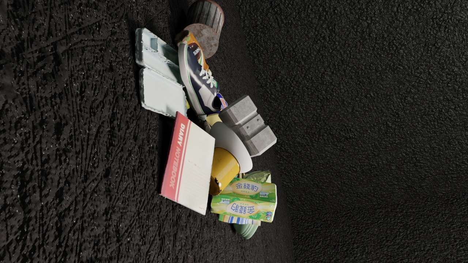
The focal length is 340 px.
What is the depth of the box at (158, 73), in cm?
80.3
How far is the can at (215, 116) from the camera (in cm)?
115.1
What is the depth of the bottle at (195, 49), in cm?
104.2
